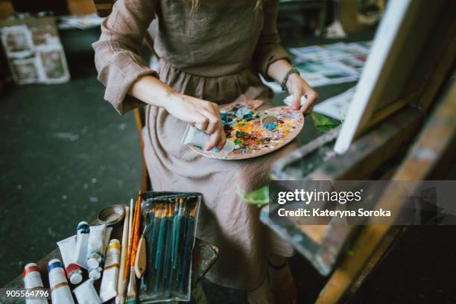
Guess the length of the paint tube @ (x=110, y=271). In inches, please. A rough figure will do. Approx. 5 inches.
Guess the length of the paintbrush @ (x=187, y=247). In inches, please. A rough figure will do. Approx. 7 inches.
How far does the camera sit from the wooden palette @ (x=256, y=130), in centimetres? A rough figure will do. Approx. 80 centimetres.
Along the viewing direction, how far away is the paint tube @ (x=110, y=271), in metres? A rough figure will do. Approx. 0.67 metres.
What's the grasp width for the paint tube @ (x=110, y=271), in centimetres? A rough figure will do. Approx. 3 centimetres.
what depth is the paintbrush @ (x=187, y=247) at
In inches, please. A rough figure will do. Approx. 28 inches.
